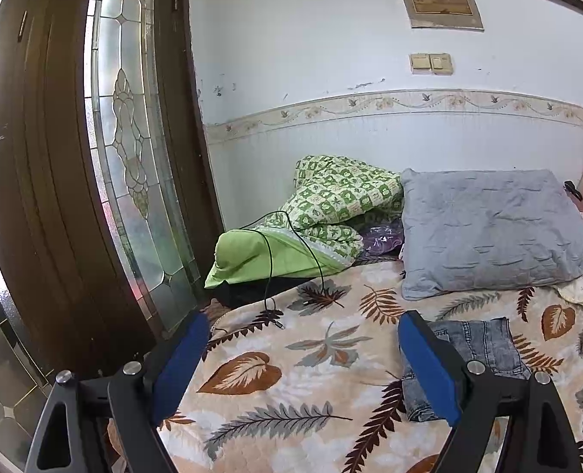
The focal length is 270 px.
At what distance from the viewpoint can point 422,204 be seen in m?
0.686

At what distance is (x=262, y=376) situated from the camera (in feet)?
1.474

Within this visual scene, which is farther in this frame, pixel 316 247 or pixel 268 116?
pixel 268 116

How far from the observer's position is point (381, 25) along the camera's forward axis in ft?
2.514

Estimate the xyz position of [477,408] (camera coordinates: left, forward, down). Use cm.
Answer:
(-5.3, 4.9, 4.9)

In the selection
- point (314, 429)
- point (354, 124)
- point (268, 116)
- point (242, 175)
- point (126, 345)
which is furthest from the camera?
point (242, 175)

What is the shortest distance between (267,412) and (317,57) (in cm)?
118.9

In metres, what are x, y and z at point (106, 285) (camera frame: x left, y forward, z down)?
(0.611, 0.705, 0.159)

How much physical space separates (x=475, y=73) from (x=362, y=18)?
0.508 m

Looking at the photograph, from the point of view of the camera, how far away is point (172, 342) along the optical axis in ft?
0.285

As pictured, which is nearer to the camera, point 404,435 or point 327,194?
point 404,435

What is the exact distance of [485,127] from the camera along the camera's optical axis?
0.761 m

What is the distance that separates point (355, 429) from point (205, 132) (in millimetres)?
1345

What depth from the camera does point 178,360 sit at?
3.26 inches

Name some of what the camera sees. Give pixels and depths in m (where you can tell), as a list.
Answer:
- black cable (271, 271)
- pants (479, 350): 0.351 m

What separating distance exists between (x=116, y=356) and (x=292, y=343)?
652 millimetres

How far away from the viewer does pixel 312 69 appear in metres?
0.947

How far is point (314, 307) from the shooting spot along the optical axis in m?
0.652
